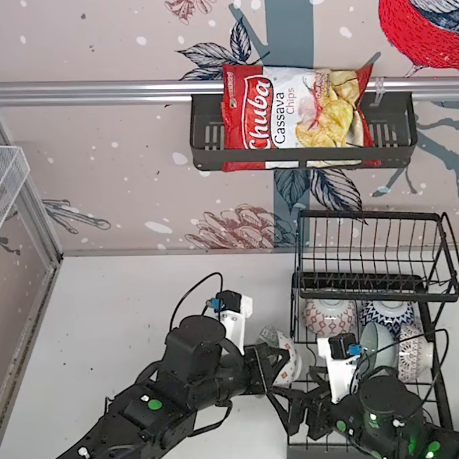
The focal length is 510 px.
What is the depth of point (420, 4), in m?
0.868
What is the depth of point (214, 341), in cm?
59.5
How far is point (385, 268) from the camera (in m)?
1.148
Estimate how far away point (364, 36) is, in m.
0.904
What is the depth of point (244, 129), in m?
0.884
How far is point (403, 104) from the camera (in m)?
0.945
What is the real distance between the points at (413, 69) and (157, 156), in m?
0.538
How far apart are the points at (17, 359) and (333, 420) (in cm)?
75.3
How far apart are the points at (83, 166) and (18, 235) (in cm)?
22.6
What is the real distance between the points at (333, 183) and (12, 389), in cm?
81.5
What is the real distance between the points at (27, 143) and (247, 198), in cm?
47.3
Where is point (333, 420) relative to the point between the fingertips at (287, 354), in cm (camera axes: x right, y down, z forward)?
6.1, 8.2, -7.9
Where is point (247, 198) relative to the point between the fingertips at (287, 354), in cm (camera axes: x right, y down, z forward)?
-7.9, -31.1, 39.6
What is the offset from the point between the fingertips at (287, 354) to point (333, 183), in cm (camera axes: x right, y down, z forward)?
11.5, -34.1, 36.9
